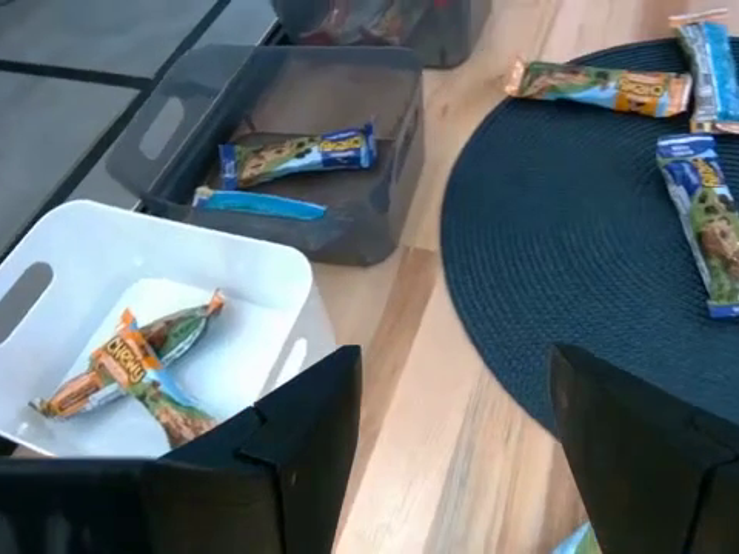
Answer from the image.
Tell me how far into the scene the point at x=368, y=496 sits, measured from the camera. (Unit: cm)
Depth: 28 centimeters.

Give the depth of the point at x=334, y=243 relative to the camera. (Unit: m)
Estimated at 0.34 meters.

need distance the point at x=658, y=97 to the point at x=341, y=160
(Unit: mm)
247 millimeters

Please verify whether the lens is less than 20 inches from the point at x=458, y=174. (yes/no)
yes

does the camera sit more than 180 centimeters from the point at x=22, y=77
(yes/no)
yes

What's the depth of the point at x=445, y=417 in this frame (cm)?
29 centimeters or so.

